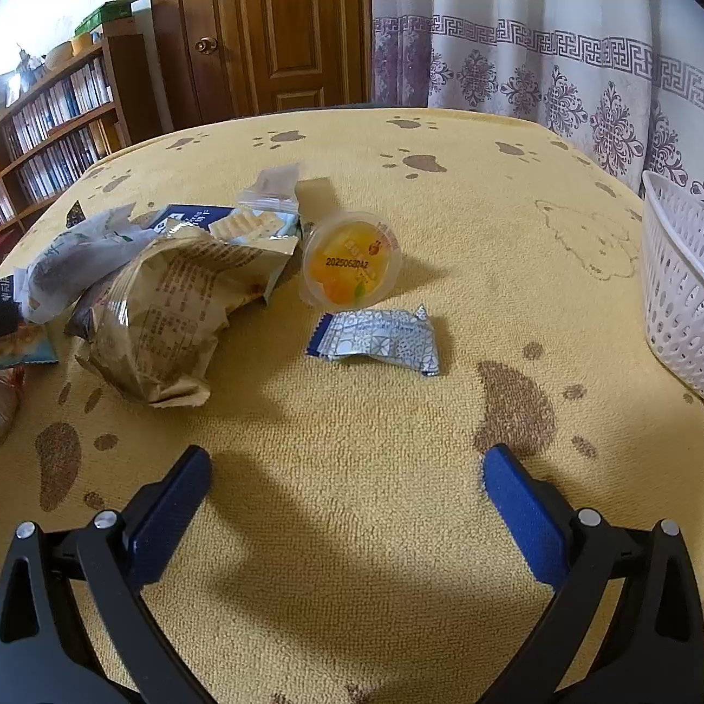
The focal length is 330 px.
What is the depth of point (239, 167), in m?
0.267
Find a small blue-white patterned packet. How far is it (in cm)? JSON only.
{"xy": [400, 338], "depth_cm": 12.6}
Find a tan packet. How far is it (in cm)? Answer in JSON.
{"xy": [162, 314], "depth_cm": 10.7}
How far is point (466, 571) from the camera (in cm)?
8.7
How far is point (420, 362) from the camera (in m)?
0.127
